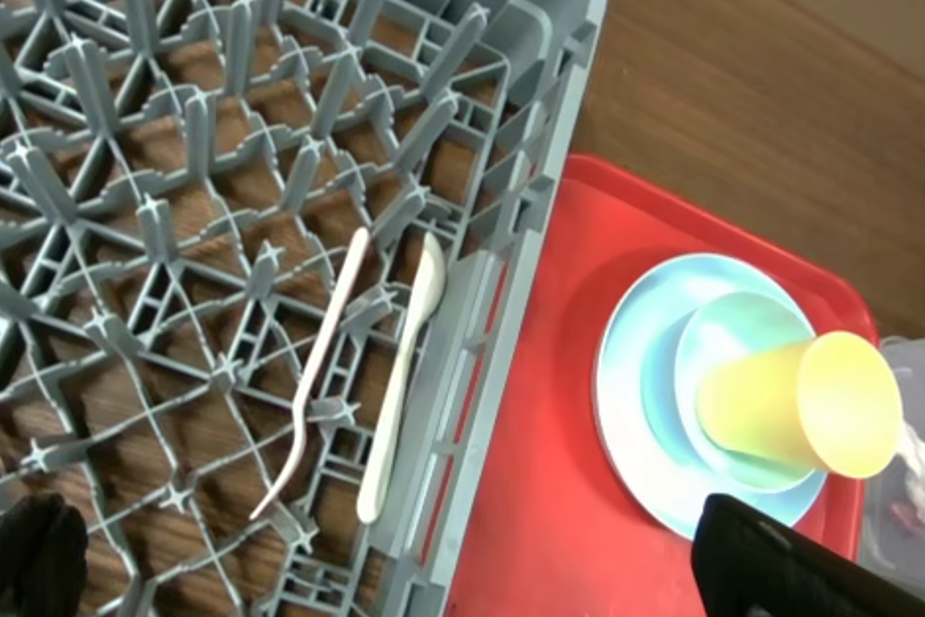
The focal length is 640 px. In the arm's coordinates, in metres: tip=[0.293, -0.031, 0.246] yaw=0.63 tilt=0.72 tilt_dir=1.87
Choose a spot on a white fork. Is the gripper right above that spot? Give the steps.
White fork: at (313, 364)
Where the gripper would land: (256, 465)
Offset right in the picture ≈ 0.025 m
Offset up in the picture ≈ 0.051 m
Picture right, in the arm's axes = (cos(yaw), sin(yaw)) = (cos(0.63), sin(0.63)) = (0.808, 0.589)
Picture up, in the arm's axes = (-sin(yaw), cos(yaw)) = (-0.589, 0.808)
Move = offset right * picture right + offset up * picture up = 0.025 * (0.808, 0.589) + 0.051 * (-0.589, 0.808) = (-0.010, 0.056) m
Target = tip + move = (0.293, -0.031) + (-0.010, 0.056) = (0.283, 0.025) m
Distance to move = sqrt((-0.010)^2 + 0.056^2) = 0.057 m
Lined up (within 0.02 m)? 0.057 >= 0.02, so no
